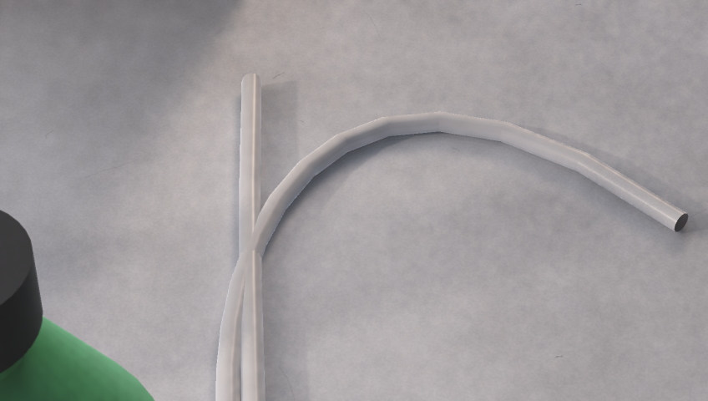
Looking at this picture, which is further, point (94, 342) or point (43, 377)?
point (94, 342)

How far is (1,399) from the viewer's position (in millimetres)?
255

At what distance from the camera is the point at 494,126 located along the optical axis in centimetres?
52.7

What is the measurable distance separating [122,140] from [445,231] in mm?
113

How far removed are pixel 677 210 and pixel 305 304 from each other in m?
0.118

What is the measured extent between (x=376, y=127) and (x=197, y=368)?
11.4 centimetres

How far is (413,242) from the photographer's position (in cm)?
49.3

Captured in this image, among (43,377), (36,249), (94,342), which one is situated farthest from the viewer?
(36,249)

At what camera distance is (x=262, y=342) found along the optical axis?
0.454 meters

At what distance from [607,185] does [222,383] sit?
14.4 centimetres

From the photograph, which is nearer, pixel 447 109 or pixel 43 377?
pixel 43 377

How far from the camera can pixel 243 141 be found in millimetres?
521

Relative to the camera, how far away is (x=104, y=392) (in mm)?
274

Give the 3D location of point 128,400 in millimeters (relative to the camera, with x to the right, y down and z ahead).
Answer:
(-39, 35, 281)

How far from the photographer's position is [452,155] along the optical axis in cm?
52.5

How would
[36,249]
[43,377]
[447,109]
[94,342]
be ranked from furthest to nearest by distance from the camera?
1. [447,109]
2. [36,249]
3. [94,342]
4. [43,377]

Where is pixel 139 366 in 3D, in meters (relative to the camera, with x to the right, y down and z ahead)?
(-0.060, 0.046, 0.453)

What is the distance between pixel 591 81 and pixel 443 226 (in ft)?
0.305

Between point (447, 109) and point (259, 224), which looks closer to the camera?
point (259, 224)

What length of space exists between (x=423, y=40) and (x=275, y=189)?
0.102 metres

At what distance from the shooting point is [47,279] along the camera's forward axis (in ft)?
1.575

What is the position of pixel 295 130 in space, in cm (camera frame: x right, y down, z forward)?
(-1.9, -2.3, 53.5)

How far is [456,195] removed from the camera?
0.510 meters
